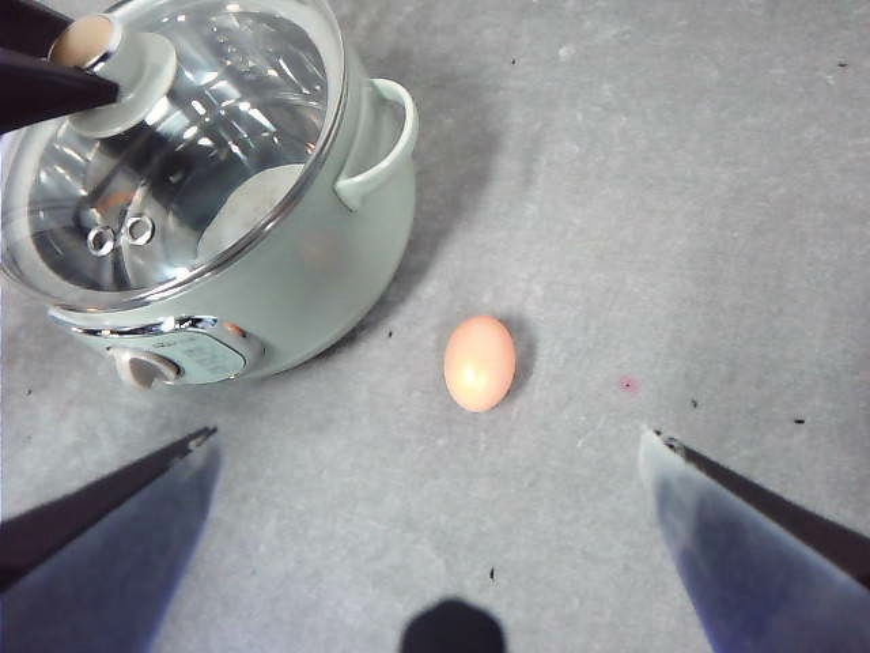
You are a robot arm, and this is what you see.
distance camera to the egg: 35.3 cm
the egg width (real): 4.3 cm
